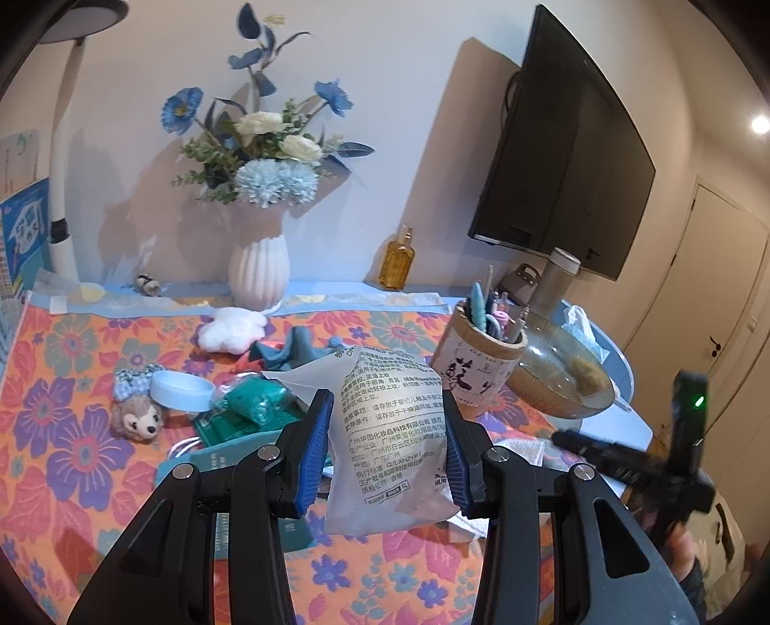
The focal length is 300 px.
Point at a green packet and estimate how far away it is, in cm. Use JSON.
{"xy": [255, 404], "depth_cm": 22.0}
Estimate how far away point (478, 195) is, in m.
0.582
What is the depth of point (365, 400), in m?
0.106
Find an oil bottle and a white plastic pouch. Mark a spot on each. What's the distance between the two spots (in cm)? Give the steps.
Oil bottle: at (397, 262), depth ≈ 56.6 cm
White plastic pouch: at (390, 413), depth ≈ 10.3 cm
Gap across the image ≈ 15.0 cm
Depth gap = 56.6 - 10.3 = 46.3 cm
Total distance = sqrt(gap across the image^2 + depth gap^2) = sqrt(15.0^2 + 46.3^2) = 48.7 cm
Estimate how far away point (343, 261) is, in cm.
55.1
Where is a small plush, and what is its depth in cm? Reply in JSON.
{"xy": [137, 418], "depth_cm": 18.2}
